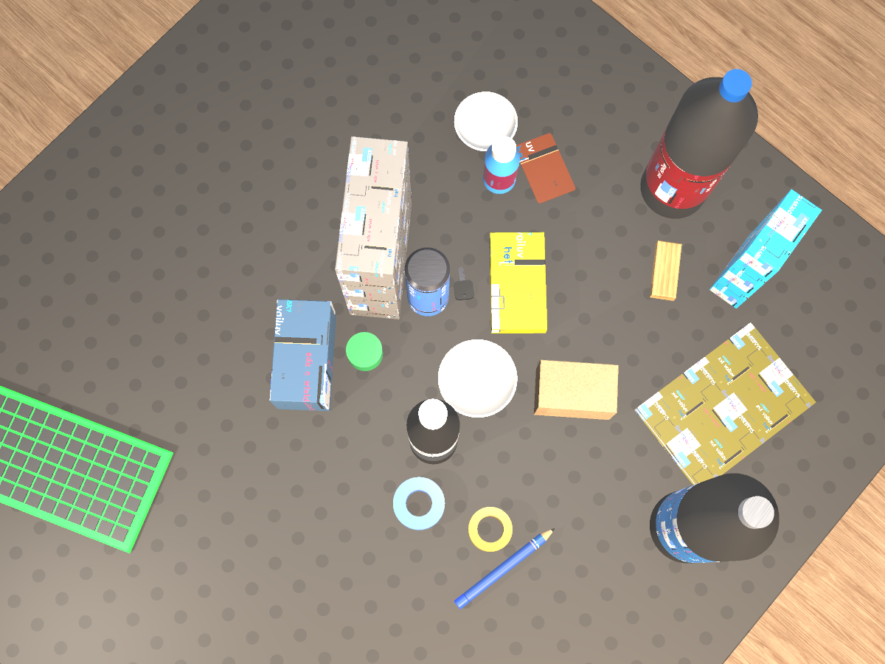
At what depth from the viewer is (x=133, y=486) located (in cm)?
132.8

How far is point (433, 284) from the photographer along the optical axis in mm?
1265

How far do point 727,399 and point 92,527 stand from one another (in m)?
0.79

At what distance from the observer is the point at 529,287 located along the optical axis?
1.38 meters

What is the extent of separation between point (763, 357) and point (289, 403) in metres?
0.59

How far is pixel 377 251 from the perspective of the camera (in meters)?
1.19

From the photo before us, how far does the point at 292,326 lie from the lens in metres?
1.32

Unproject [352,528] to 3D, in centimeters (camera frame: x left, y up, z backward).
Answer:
(11.1, -24.0, -133.6)

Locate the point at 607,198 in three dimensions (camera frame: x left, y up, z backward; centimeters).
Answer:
(-21.6, 17.5, -143.0)

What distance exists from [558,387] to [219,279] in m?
0.46

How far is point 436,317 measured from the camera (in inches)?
54.88

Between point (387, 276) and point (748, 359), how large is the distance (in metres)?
0.49

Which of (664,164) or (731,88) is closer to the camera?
(731,88)

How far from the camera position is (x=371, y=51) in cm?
147.4

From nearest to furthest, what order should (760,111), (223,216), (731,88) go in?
(731,88)
(223,216)
(760,111)

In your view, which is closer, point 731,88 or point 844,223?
point 731,88

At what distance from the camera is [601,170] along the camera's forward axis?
1439 mm
